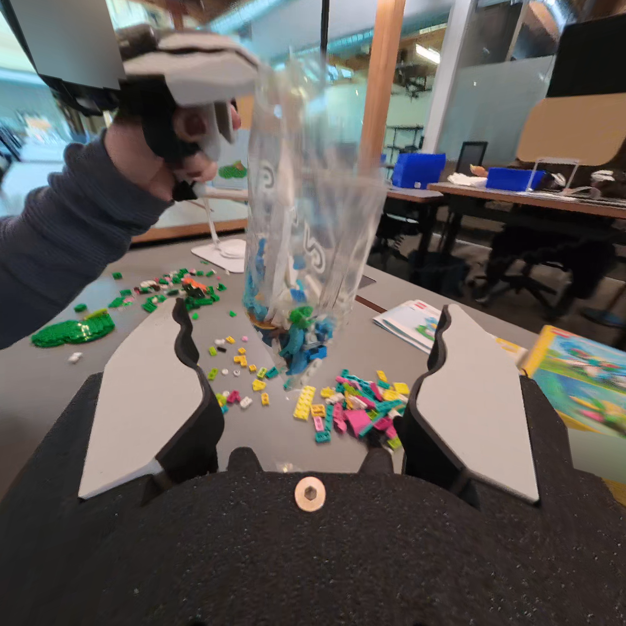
Quick one: depth of pixel (178, 360)? I need it in inches. Round it.
Answer:
3
Depth reading at pixel (181, 187)? I need it in inches. Round it.
Answer:
10
What's the depth to pixel (226, 249)? I need it in inches. Round it.
Answer:
29
Which is at a greater distance from the camera, pixel (466, 294) or pixel (341, 604)?
Answer:
pixel (466, 294)
